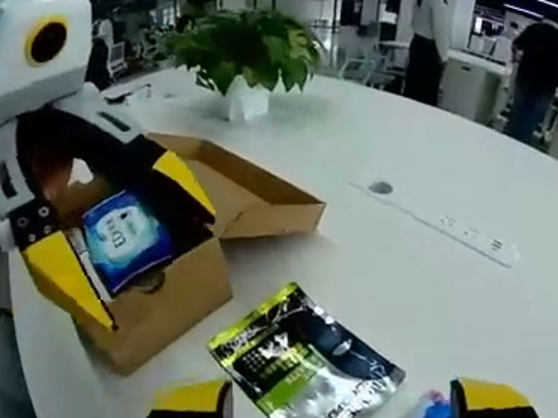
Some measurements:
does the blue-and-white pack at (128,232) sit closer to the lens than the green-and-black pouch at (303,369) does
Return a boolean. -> False
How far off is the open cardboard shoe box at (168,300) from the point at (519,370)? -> 362 millimetres.
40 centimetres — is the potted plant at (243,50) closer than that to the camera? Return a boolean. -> False
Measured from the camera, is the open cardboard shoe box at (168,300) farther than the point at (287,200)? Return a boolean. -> False
